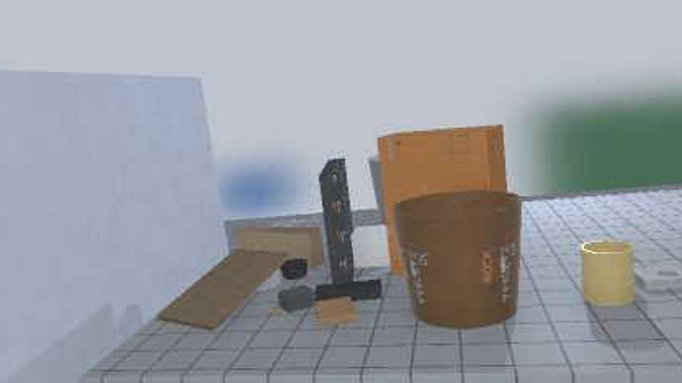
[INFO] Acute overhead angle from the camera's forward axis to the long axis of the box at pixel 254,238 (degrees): 59
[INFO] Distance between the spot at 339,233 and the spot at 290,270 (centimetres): 14.6
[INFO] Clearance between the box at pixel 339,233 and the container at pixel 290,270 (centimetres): 5.2
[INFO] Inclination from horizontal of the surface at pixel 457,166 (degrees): 90
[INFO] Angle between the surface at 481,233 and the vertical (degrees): 4
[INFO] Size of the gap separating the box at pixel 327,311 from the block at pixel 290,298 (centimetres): 1.4
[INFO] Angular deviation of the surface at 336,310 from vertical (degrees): 88
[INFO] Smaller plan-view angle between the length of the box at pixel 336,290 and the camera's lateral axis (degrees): 3
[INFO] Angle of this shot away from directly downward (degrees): 81
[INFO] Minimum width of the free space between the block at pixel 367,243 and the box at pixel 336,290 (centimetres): 13.5
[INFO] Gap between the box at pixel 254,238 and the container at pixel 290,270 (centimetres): 1.4
